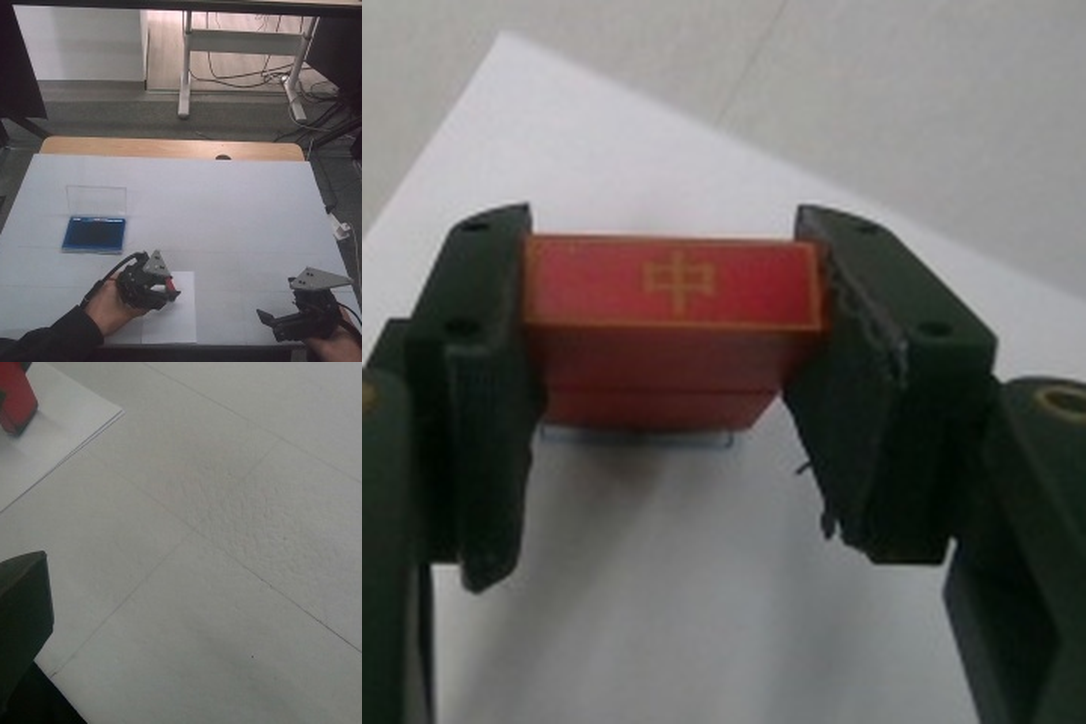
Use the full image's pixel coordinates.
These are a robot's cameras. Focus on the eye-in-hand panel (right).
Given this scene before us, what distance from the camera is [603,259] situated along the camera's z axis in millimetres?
85

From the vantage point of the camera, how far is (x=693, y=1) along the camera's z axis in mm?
157

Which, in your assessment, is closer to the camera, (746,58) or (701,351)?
(701,351)

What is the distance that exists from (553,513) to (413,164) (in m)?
0.065

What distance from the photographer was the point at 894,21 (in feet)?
0.538

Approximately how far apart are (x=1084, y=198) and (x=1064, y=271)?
0.016 meters

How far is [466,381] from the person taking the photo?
0.073m

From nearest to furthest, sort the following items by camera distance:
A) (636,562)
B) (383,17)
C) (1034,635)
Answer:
1. (1034,635)
2. (636,562)
3. (383,17)

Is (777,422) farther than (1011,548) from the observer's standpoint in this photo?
Yes

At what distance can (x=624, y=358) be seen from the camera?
0.090m

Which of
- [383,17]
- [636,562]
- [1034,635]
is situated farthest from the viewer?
[383,17]

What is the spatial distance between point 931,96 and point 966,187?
0.019m

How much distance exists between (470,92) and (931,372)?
0.102 m

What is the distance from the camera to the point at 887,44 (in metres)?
0.162

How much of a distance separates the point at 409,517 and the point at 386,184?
91mm

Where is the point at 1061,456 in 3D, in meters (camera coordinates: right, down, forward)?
(0.027, 0.008, 0.072)

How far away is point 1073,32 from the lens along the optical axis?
6.76 inches

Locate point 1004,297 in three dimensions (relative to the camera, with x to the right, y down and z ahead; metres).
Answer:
(0.047, -0.011, 0.149)

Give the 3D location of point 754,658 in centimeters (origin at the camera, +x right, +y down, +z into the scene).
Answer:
(0.4, 4.3, 12.2)

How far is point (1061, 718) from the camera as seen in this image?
0.065m

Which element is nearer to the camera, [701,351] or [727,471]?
[701,351]

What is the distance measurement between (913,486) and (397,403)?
1.97 inches

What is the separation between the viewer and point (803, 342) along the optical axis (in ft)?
0.292
